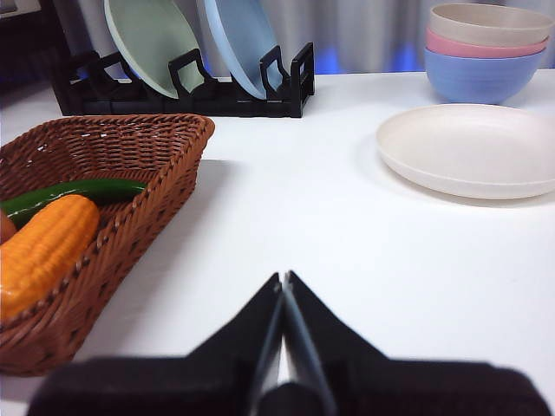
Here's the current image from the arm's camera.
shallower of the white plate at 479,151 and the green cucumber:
the green cucumber
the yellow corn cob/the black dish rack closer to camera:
the yellow corn cob
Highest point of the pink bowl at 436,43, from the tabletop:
9.4 cm
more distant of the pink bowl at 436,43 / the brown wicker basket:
the pink bowl
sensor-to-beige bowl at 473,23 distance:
55.8 cm
